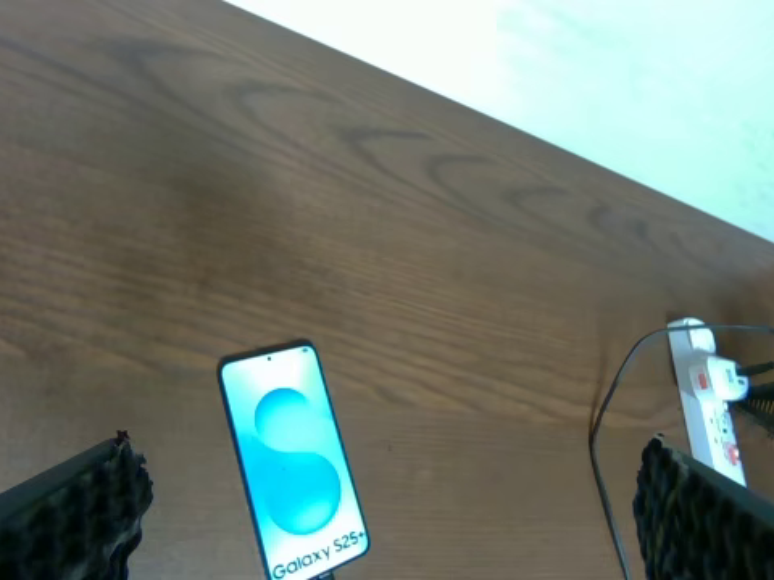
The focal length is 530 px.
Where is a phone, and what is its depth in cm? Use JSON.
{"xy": [299, 482], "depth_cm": 36.6}
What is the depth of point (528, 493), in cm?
46.8
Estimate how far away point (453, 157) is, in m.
0.569
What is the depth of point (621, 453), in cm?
54.3
